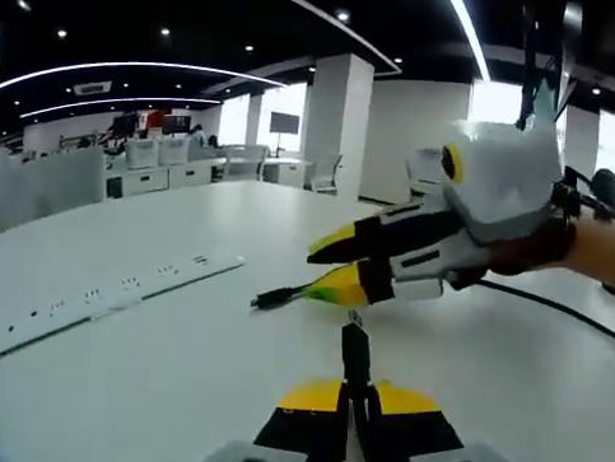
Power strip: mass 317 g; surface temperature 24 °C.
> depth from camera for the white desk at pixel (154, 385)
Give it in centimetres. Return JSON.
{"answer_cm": 11.8}
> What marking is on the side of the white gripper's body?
A yellow ring around a dark centre
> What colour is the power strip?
The power strip is white.
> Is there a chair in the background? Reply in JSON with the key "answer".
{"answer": "yes"}
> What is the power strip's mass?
317 g
